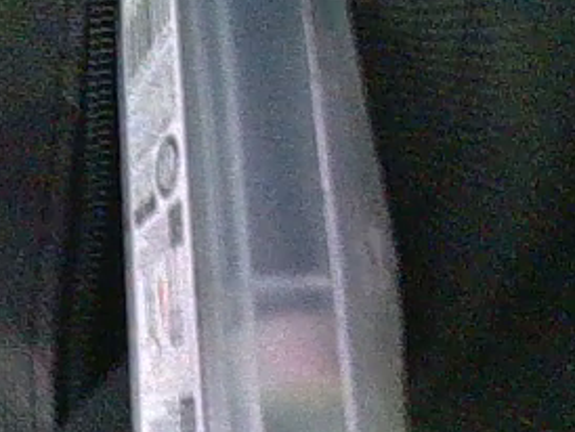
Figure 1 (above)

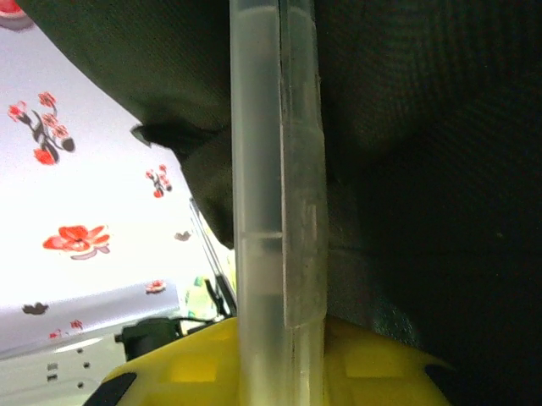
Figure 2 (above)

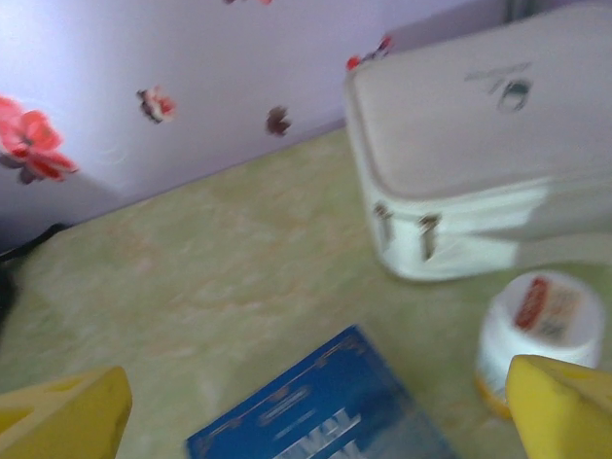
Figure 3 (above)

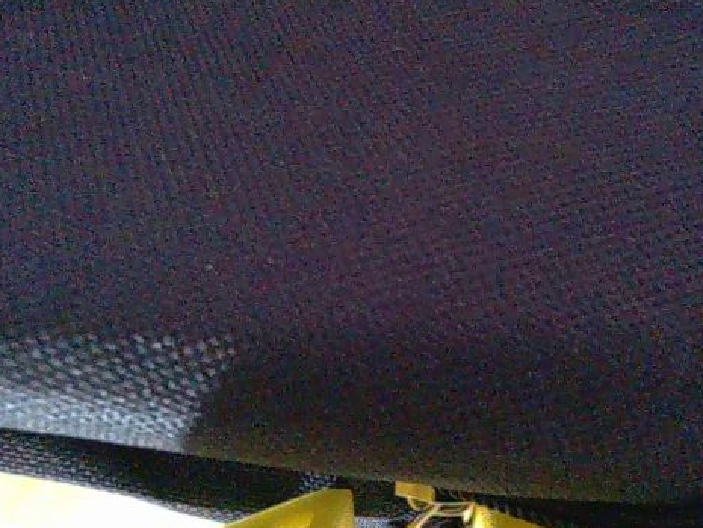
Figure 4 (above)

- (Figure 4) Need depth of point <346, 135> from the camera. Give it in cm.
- 7.7 cm
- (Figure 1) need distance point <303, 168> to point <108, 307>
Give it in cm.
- 5.5 cm
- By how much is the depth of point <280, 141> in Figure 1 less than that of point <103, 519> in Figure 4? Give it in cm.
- 9.7 cm
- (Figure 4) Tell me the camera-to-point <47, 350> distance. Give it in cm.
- 6.4 cm
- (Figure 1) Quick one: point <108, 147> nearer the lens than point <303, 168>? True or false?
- False
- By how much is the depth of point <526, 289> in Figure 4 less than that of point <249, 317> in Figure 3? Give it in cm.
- 26.7 cm
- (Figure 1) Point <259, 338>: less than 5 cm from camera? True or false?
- False
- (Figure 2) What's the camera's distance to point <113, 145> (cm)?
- 56.2 cm
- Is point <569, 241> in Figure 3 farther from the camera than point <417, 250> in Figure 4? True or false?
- True
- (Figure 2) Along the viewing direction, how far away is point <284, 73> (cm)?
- 6.7 cm
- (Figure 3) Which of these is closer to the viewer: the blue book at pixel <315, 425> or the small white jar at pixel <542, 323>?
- The small white jar
